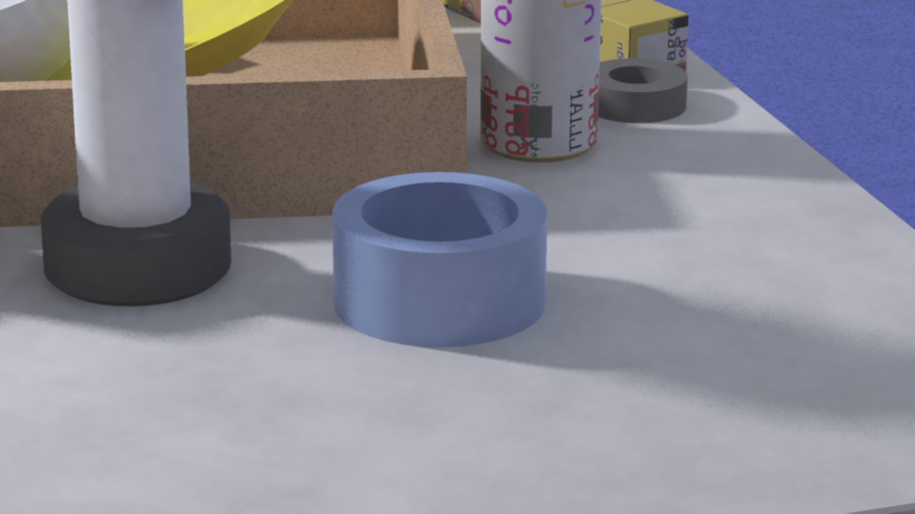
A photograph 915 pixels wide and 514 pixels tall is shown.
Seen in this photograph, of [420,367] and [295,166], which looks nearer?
[420,367]

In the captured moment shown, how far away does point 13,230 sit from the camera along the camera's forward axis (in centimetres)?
136.0

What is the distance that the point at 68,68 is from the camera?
1.515 meters

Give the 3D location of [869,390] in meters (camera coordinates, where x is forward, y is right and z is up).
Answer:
(1.191, 0.186, -0.061)

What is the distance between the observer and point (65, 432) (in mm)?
1149

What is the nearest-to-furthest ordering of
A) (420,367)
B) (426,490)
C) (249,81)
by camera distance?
(426,490) < (420,367) < (249,81)

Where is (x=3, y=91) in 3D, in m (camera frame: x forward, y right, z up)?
(1.337, -0.230, 0.084)

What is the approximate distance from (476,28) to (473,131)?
188 millimetres

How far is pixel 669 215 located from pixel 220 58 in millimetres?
255

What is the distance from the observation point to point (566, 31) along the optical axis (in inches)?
56.02

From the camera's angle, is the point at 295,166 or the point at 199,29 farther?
the point at 199,29

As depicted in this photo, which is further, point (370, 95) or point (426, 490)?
point (370, 95)

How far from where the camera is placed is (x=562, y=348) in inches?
48.49

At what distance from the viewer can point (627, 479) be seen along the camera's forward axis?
1111mm

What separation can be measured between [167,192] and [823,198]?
0.362 meters

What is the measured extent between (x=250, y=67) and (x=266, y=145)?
0.237 meters

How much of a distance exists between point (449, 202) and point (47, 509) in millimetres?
300

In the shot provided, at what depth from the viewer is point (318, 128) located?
136.2cm

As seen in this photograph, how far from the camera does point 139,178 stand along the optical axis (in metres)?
1.264

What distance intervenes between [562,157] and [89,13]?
0.322 meters

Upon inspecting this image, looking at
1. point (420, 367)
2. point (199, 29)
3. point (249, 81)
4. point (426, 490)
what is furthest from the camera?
point (199, 29)

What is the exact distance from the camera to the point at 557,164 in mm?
1452

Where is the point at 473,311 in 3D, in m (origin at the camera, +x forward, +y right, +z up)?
(1.228, 0.007, -0.025)
